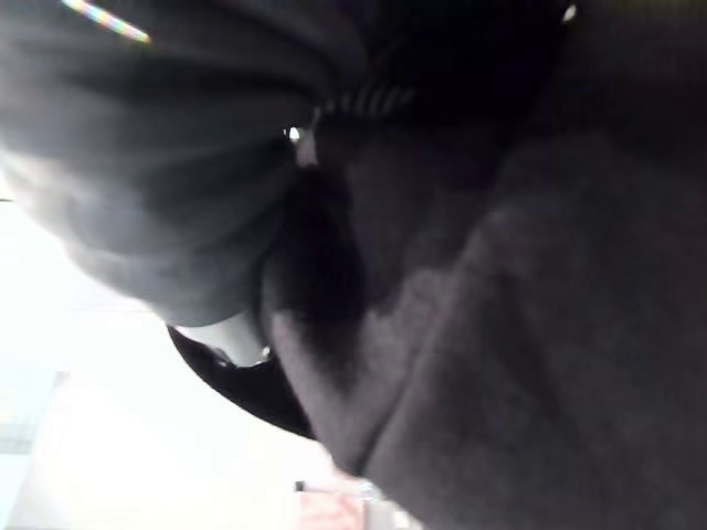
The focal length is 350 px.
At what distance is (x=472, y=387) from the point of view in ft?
0.25

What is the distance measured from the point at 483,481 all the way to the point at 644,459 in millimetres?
29

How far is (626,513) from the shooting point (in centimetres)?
6.4

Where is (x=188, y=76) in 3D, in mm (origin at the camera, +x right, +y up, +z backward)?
(-31, 42, -72)

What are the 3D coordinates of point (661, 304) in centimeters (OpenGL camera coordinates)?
(6.2, -0.4, -6.6)

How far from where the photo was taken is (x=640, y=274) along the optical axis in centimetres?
6.9

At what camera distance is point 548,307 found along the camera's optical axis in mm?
74

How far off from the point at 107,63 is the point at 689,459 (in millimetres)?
129

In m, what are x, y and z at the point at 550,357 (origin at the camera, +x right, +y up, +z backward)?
(0.045, -0.016, -0.073)

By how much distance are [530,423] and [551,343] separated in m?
0.02

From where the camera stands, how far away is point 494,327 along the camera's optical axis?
0.08 metres

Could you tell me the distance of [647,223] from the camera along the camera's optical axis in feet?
0.23

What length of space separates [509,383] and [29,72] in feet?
0.38

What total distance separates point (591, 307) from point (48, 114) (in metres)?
0.12

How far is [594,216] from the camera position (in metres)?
0.07

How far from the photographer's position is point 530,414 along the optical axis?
0.07m

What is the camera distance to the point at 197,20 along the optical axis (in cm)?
6.5

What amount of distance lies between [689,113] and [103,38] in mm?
117
